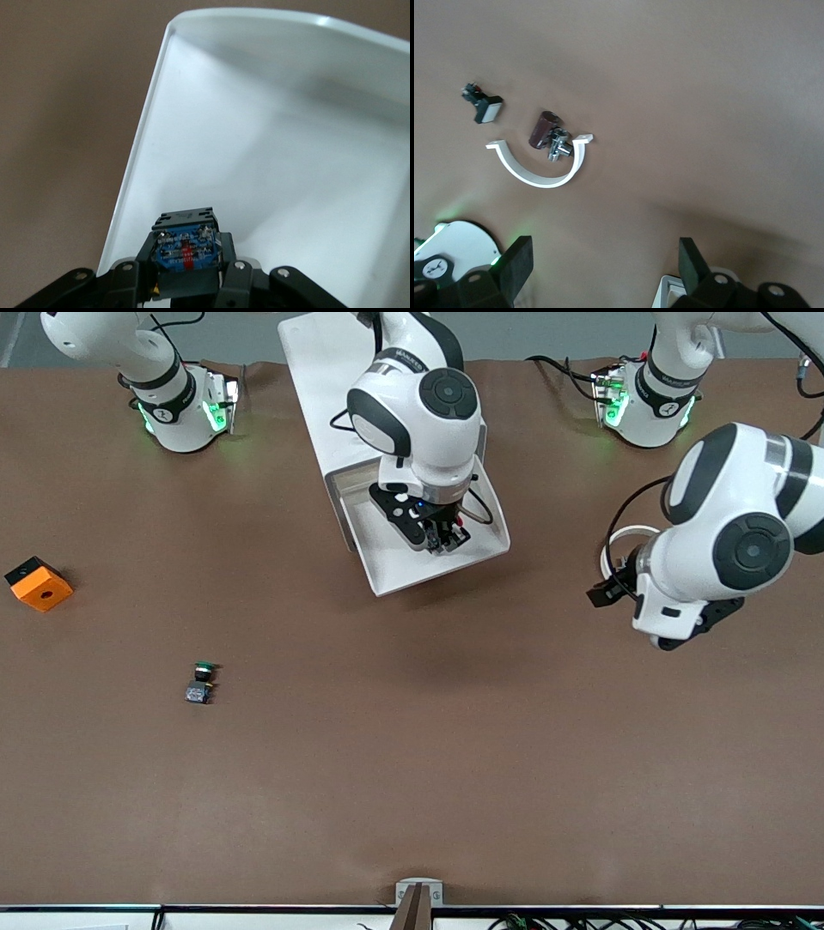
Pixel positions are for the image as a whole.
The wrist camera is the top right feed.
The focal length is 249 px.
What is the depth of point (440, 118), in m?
0.465
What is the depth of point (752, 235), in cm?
42.4
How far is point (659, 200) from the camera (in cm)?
43.5
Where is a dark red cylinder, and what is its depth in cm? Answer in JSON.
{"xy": [544, 128], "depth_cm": 39.6}
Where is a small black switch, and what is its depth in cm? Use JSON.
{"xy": [483, 106], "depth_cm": 39.9}
